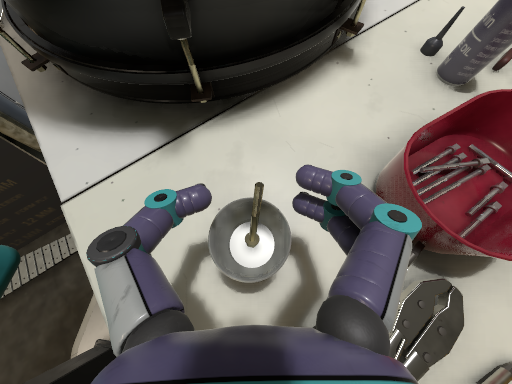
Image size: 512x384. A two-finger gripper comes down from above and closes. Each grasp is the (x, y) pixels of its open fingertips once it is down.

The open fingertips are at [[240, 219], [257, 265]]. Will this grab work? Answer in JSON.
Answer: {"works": false, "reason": "too_narrow"}

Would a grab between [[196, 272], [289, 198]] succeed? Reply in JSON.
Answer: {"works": true}

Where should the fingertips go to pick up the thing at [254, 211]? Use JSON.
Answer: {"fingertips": [[200, 258], [298, 222]]}

